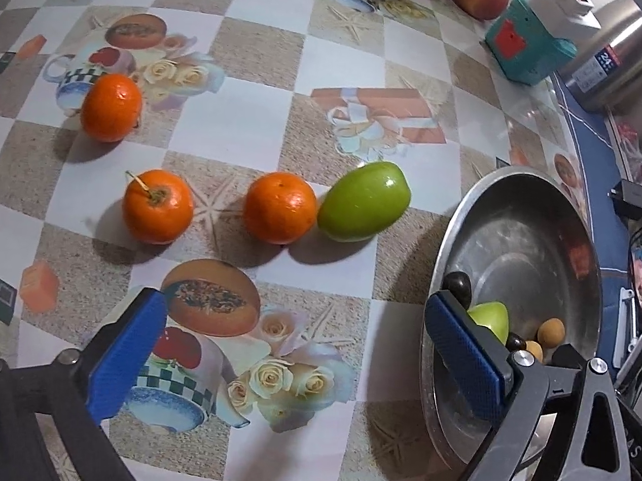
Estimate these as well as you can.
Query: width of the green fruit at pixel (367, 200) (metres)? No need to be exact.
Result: Maybe 0.03 m.
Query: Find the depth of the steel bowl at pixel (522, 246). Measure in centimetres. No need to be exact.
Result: It's roughly 21 cm from the lens.
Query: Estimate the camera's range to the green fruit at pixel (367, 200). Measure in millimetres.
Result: I'd estimate 153 mm.
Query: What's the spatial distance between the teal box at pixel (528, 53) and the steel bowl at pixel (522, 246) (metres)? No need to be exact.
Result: Somewhere around 0.21 m.
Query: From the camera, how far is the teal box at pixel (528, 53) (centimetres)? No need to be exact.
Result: That's 24 cm.
